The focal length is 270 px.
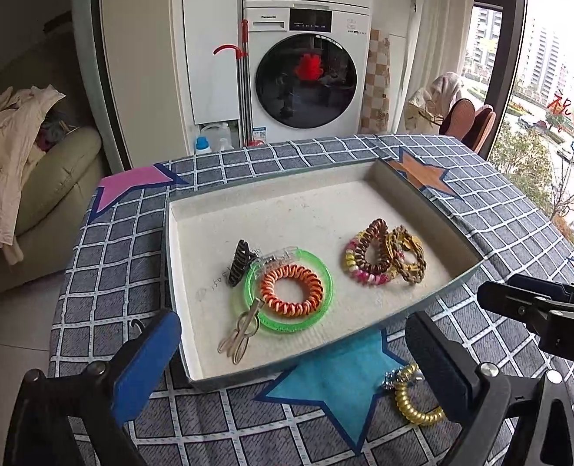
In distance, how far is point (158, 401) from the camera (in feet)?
0.540

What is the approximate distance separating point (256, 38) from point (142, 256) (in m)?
1.103

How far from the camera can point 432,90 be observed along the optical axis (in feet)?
2.932

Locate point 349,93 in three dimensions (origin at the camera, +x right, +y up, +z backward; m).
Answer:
(0.314, 0.708, -1.200)

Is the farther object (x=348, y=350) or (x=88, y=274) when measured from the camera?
(x=88, y=274)

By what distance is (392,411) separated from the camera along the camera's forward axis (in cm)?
16.1

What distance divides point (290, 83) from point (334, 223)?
1066mm

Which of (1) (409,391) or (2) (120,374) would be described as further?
(1) (409,391)

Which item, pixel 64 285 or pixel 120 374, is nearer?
pixel 120 374

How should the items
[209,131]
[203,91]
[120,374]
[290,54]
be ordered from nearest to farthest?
[120,374] < [290,54] < [203,91] < [209,131]

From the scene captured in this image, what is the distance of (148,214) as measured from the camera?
0.324 metres

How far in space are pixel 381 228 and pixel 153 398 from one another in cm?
26.9

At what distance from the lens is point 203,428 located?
0.500ft

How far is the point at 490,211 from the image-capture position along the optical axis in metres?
0.337

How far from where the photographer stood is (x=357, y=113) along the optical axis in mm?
1309

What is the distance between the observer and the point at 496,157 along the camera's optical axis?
136.07 inches

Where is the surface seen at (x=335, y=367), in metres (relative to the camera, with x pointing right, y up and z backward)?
(0.038, -0.107, -0.192)

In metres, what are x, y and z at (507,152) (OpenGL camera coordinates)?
(3.772, 1.389, -3.281)

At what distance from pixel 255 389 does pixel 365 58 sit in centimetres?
139.8

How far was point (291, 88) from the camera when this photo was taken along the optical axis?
1.138 m

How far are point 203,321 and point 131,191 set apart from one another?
0.264 metres

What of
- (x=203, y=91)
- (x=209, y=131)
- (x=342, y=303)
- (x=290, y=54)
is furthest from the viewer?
(x=209, y=131)

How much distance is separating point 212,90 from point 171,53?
1.360 ft
